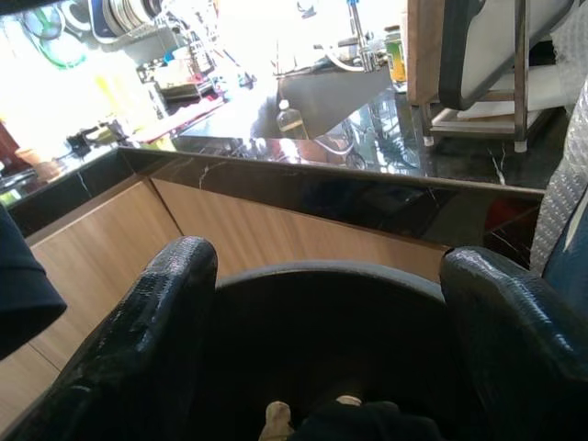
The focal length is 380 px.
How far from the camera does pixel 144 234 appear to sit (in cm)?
129.5

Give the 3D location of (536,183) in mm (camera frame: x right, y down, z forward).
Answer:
(236, -37, 365)

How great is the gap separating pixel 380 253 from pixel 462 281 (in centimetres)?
52.2

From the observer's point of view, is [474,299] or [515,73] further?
[515,73]

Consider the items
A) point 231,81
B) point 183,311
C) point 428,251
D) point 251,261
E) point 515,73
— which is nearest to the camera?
point 183,311

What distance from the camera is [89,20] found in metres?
1.513

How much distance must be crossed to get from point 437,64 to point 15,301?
1.310 ft

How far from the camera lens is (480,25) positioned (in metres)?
0.322

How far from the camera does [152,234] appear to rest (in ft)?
4.309

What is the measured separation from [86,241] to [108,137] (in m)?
0.383

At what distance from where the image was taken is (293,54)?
1274 mm

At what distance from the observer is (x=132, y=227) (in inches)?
49.73

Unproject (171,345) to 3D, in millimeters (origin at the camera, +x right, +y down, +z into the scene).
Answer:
(-22, 22, 66)

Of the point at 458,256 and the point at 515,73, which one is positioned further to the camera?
the point at 515,73

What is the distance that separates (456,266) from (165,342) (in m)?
0.069

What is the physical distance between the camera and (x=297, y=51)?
125.7 centimetres

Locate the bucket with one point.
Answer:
(331, 322)

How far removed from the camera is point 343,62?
1.068m
